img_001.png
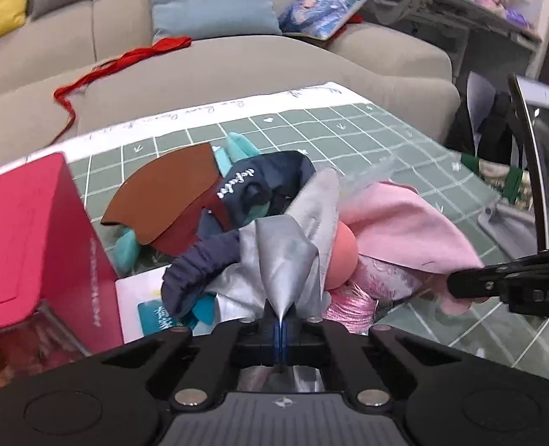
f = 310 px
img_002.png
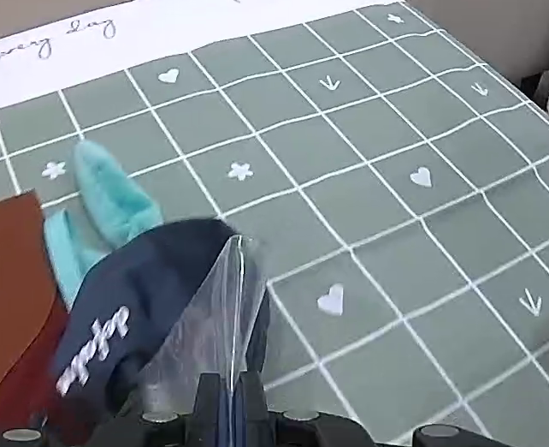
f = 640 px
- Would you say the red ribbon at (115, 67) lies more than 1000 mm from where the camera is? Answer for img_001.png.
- No.
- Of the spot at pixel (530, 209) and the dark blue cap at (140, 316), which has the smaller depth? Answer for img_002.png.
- The dark blue cap at (140, 316).
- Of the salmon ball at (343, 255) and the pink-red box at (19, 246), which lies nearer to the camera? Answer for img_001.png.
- The pink-red box.
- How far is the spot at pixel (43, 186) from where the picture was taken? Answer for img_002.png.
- Roughly 332 mm.
